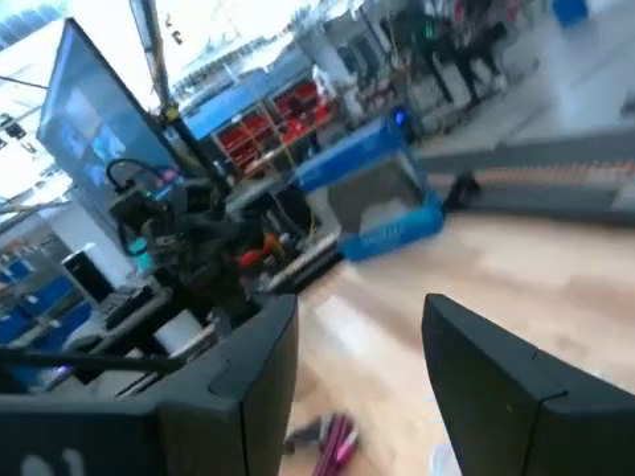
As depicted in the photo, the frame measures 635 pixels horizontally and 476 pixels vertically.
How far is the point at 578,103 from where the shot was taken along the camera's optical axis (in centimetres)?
325.9

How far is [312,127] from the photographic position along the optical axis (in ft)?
15.703

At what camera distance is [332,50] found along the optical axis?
4.679 meters

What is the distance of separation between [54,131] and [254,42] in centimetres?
360.3

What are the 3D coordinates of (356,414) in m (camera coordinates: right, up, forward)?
(0.038, -0.171, 0.413)

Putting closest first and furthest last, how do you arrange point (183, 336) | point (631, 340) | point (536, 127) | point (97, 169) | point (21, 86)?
point (631, 340) < point (183, 336) < point (97, 169) < point (536, 127) < point (21, 86)

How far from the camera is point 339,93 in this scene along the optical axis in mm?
4789

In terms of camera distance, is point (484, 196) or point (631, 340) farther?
point (484, 196)

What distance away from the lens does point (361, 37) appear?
465.6 centimetres

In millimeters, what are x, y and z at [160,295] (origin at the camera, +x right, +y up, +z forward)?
(-427, -157, 1164)

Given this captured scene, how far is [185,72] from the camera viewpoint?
4376mm

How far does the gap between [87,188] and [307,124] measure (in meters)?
3.585

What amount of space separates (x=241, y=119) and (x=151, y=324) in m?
3.779

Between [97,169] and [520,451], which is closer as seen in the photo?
[520,451]

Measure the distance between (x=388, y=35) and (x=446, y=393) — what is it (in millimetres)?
5122

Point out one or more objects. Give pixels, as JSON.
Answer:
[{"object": "dark red cable", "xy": [334, 443]}]

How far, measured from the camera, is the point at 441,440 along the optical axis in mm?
328

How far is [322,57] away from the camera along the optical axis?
4676 millimetres
